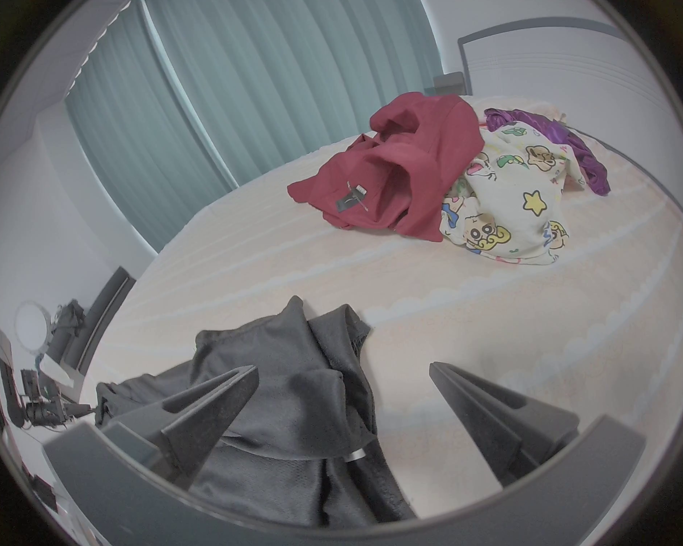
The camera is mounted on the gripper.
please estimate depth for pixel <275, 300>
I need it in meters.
roughly 0.205 meters

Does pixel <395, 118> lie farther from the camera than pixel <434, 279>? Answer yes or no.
yes

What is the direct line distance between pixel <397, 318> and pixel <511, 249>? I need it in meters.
roughly 0.112 meters

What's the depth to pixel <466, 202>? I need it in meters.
roughly 0.153 meters

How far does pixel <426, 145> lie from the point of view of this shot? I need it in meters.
roughly 0.148 meters

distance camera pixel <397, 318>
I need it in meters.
roughly 0.143 meters

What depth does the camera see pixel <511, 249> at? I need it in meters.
roughly 0.121 meters

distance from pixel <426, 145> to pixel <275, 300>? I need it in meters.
roughly 0.224 meters

